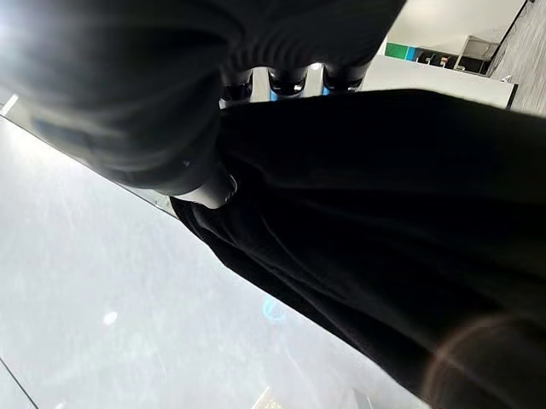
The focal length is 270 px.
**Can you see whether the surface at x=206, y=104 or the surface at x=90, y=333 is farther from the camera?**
the surface at x=90, y=333

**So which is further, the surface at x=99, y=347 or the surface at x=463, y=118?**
the surface at x=99, y=347

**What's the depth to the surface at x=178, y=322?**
75.5 cm

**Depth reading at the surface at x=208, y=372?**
69.9 cm

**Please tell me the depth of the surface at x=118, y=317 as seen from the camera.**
75.7 cm

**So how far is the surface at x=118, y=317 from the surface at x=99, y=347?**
8.6 cm

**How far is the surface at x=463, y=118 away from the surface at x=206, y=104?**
8.3 cm

